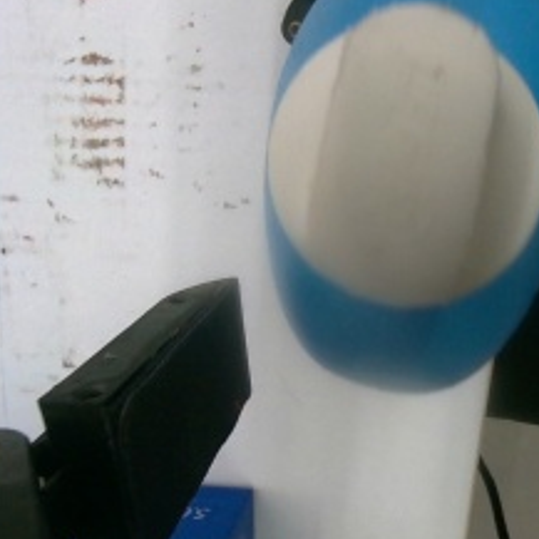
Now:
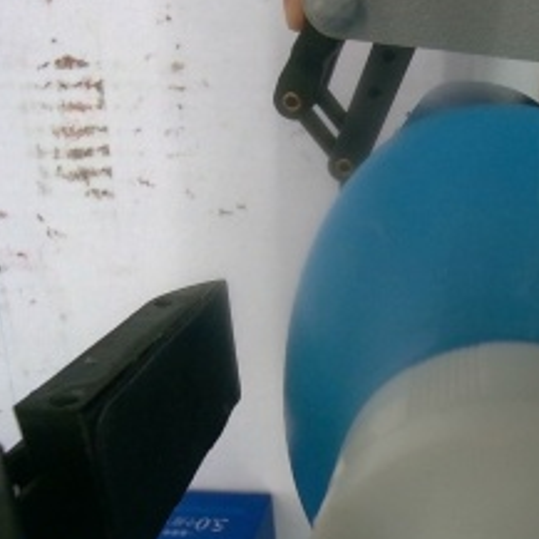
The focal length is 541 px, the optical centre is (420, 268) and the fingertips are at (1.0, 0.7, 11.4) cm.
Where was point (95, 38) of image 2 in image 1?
[122, 39]
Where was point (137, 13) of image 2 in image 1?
[163, 19]
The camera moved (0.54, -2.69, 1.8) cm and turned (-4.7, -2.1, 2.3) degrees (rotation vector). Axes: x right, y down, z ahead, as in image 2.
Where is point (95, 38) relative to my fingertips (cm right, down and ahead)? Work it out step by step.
Match in image 1: (122, 39)
Lens distortion: small
Corrected for the turn = (122, 39) rotated by (4.7, 2.1, -2.3) degrees = (127, 2)
Disparity in y = 2 - 38 = -36 px
Pixels from centre = 2 - 268 = -266 px
Depth = (focal length * move down - pixels from centre * move ahead) / disparity = (541 * (-2.69) - (-266) * 1.8) / (-36) = (-1455.29 - (-478.8)) / (-36) = -976.49 / (-36) = 27.1 cm
Right of the camera: about -16.4 cm
Down from the camera: about -11.7 cm
From the fingertips = (right, down, depth) - fingertips = (-16.4, -11.7, 27.1) - (1.0, 0.7, 11.4) = (-17.4, -12.4, 15.7) cm
If I closed now, would that point be between the fingertips? no
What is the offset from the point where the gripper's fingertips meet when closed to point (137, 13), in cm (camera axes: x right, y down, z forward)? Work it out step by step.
Match in image 1: (163, 19)
Lens distortion: small
Corrected for the turn = (163, 19) rotated by (4.7, 2.1, -2.3) degrees = (166, -21)
Disparity in y = -21 - 13 = -34 px
Pixels from centre = -21 - 268 = -289 px
Depth = (focal length * move down - pixels from centre * move ahead) / disparity = (541 * (-2.69) - (-289) * 1.8) / (-34) = (-1455.29 - (-520.2)) / (-34) = -935.09 / (-34) = 27.5 cm
Right of the camera: about -14.5 cm
Down from the camera: about -13.2 cm
From the fingertips = (right, down, depth) - fingertips = (-14.5, -13.2, 27.5) - (1.0, 0.7, 11.4) = (-15.5, -13.9, 16.1) cm
If I closed now, would that point be between the fingertips? no
